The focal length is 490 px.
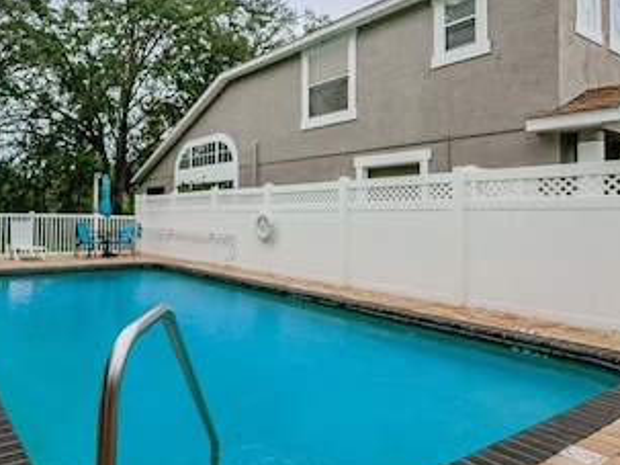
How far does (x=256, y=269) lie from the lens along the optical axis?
1138cm

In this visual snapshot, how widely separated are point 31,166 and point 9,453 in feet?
63.5

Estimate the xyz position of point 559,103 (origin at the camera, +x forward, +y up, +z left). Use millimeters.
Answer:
(8734, 2136, -3827)

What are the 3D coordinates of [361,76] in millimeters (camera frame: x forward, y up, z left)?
(11386, 3601, -1026)

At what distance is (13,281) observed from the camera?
985cm

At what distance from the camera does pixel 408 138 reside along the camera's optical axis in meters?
10.6

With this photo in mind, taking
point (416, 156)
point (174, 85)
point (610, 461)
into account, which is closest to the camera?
point (610, 461)

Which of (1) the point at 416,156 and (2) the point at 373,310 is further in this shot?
(1) the point at 416,156

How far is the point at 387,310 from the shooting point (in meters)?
7.24

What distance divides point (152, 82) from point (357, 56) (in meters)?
11.9

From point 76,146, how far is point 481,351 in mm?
18300

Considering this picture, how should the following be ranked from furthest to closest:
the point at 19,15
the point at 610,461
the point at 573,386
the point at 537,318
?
1. the point at 19,15
2. the point at 537,318
3. the point at 573,386
4. the point at 610,461

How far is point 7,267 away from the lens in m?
10.5

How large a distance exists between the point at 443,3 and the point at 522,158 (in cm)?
350

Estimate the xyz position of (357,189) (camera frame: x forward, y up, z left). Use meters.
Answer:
(9.18, 0.83, -0.73)

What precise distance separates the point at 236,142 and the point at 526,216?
928 centimetres

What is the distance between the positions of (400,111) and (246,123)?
505cm

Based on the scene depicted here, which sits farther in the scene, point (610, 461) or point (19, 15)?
point (19, 15)

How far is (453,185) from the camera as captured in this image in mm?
7816

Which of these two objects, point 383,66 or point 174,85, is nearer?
point 383,66

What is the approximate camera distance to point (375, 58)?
11.1m

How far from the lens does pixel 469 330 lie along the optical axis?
6.37 m

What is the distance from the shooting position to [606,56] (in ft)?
33.0
